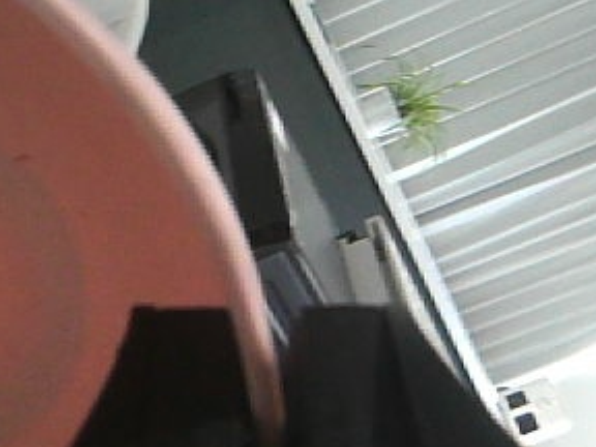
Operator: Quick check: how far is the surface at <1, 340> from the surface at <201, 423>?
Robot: 8.6 cm
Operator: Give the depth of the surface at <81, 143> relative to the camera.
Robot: 15.3 cm
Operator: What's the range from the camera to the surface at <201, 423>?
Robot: 9.7 cm
